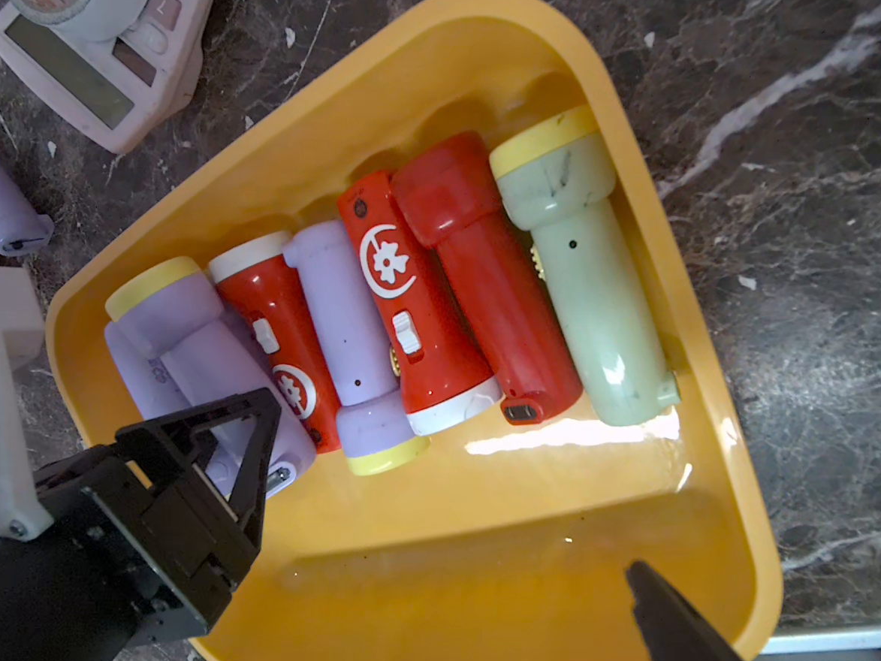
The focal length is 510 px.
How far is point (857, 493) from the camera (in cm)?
21.2
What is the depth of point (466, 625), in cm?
26.7
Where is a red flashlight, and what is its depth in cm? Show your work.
Position in the image: (445, 191)
Edges: (429, 149), (543, 420)
Size in pixels = √((543 − 429)² + (420 − 149)²) = 294 px
True size ≈ 12.2 cm
Depth = focal length × true size / size in pixels = 510 × 12.2 / 294 = 21.2 cm
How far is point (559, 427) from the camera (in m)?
0.257
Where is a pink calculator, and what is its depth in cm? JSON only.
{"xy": [115, 86], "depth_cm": 30.0}
